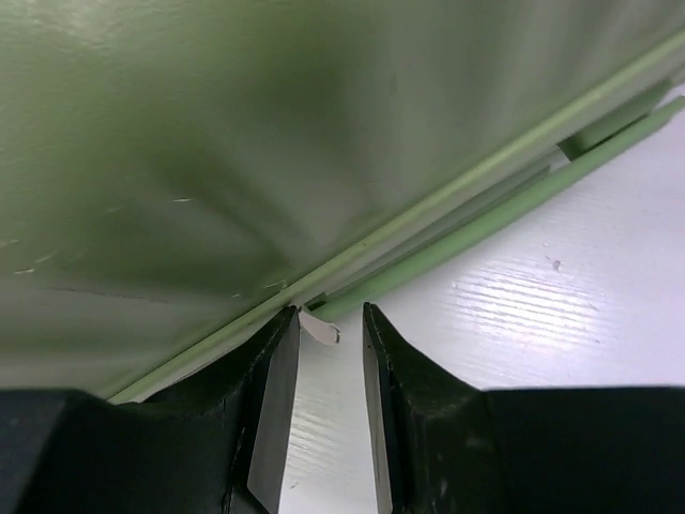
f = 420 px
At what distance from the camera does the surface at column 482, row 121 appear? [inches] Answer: 4.7 inches.
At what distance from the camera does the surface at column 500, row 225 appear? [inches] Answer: 7.9 inches.
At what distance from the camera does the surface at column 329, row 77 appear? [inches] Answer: 3.1 inches.
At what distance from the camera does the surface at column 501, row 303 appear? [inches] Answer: 10.2 inches.
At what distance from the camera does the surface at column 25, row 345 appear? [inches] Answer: 3.9 inches.
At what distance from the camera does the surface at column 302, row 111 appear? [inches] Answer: 3.2 inches.
